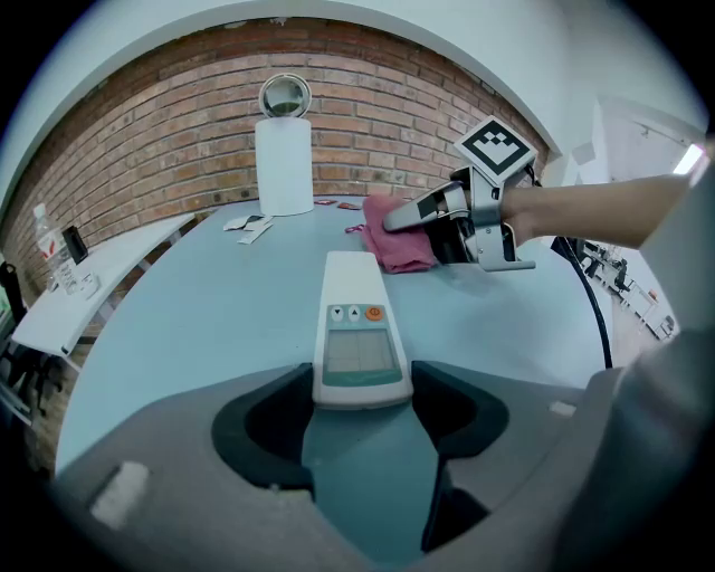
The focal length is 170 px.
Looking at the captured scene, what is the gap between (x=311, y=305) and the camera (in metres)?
0.148

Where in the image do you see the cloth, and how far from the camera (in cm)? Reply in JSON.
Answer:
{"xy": [397, 247], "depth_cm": 21.2}

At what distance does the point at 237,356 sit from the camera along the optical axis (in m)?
0.101

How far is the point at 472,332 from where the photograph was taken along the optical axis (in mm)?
132

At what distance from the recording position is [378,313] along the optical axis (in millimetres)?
109

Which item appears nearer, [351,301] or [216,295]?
[351,301]

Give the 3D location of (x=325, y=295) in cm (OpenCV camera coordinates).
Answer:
(-2.5, 1.1, 11.8)

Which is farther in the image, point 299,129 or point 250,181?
point 250,181

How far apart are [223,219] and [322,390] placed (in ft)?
1.533

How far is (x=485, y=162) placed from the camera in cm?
12.2

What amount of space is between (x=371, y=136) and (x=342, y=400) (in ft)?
2.386

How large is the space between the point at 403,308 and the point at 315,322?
79 millimetres

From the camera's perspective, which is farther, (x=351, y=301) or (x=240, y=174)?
(x=240, y=174)

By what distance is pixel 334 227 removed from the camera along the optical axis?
1.017ft

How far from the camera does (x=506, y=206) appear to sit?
0.436 ft

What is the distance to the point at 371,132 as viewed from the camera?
0.497 metres

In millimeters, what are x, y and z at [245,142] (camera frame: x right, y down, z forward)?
(-381, -454, 398)

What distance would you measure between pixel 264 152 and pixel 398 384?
446 millimetres
